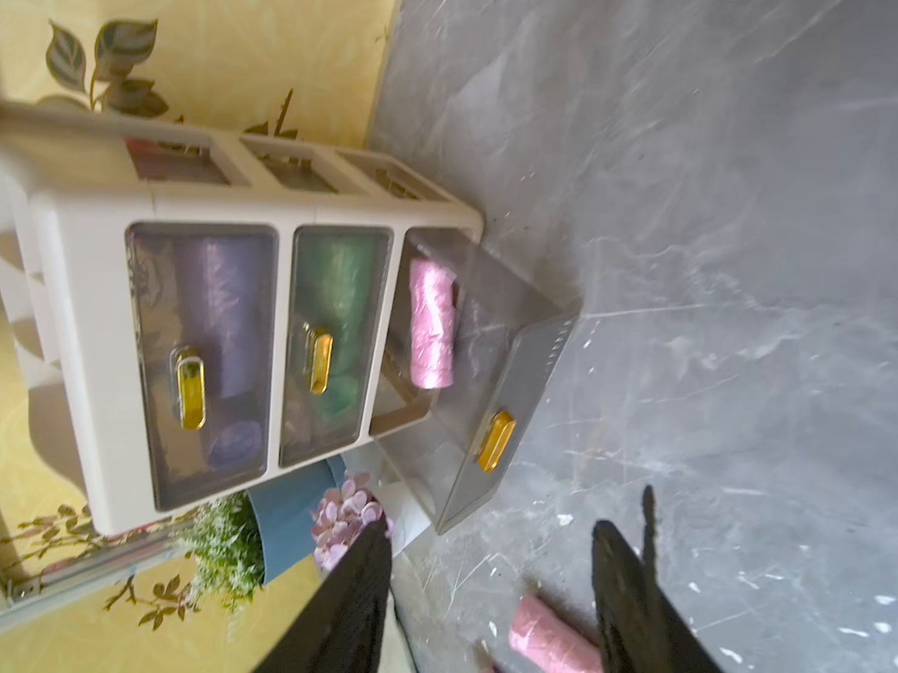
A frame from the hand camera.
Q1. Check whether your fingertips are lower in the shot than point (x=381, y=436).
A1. Yes.

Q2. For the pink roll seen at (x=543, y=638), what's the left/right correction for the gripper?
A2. Should be 0.045m right.

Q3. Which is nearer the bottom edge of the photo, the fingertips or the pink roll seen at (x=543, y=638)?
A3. The pink roll seen at (x=543, y=638) is closer to the bottom edge than the fingertips.

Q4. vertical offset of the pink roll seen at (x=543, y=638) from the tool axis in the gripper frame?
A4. 0.256m down in the wrist view.

